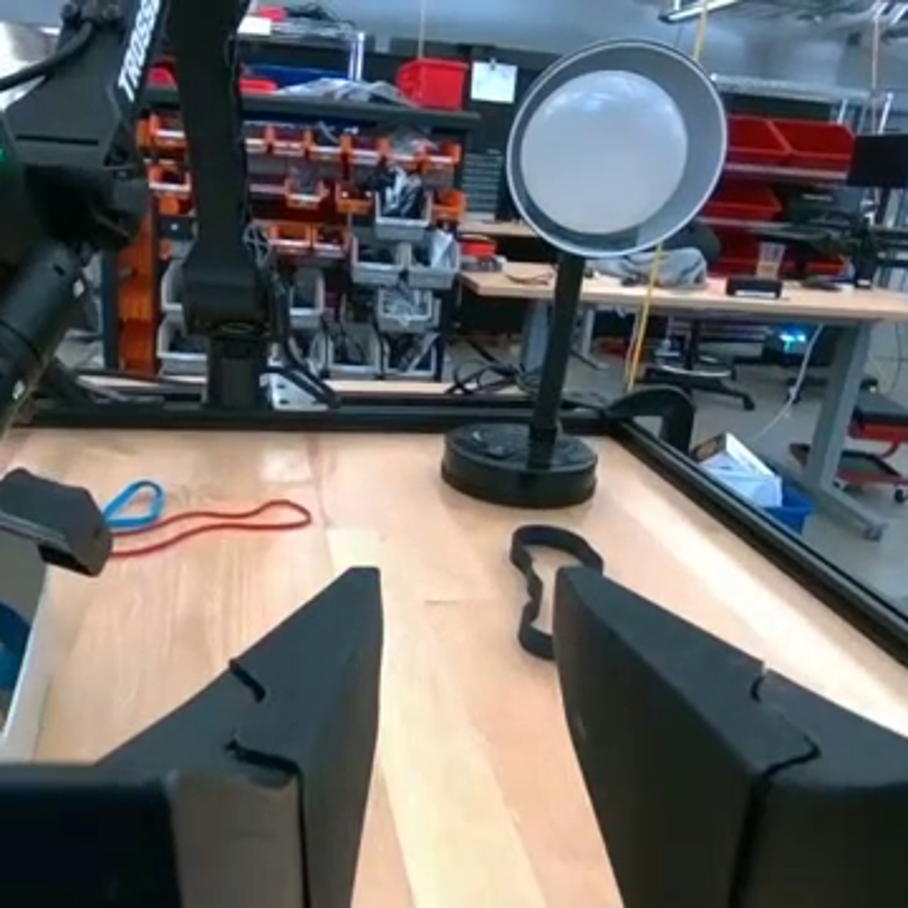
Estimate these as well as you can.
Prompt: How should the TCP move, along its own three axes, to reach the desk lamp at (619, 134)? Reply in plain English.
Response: It needs 122 mm right, 64 mm up and 407 mm forward.

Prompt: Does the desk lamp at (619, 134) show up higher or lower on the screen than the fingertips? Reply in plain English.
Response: In the photo, the desk lamp at (619, 134) appears higher than the fingertips.

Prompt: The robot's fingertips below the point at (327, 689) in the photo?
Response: No.

